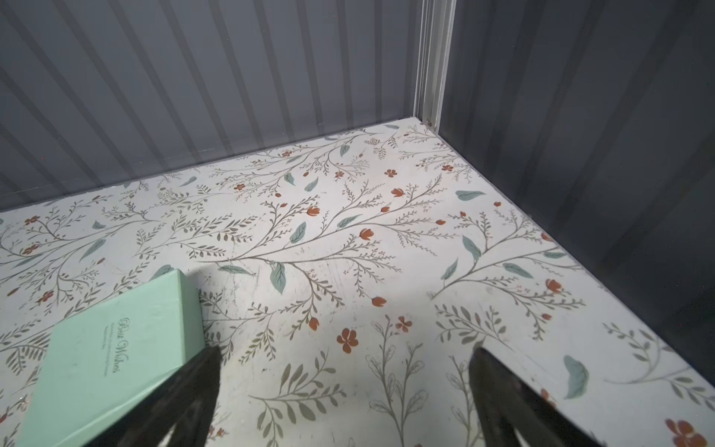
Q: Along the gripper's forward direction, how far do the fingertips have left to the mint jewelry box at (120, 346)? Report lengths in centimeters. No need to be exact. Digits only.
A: 6
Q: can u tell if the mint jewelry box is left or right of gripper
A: left
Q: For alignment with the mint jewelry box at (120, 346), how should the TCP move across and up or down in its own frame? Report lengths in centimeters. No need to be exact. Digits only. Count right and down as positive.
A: (-16, 7)
